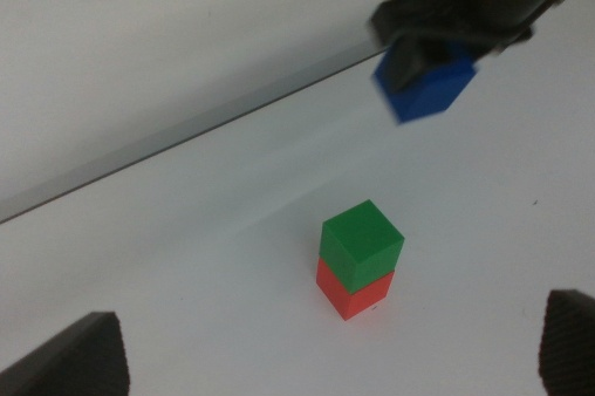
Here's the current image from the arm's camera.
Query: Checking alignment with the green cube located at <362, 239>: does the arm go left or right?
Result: From what I can see, right.
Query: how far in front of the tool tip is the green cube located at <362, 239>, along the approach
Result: Approximately 11.5 inches.
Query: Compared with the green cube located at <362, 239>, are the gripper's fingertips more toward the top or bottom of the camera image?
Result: The gripper's fingertips are closer to the bottom edge than the green cube located at <362, 239>.
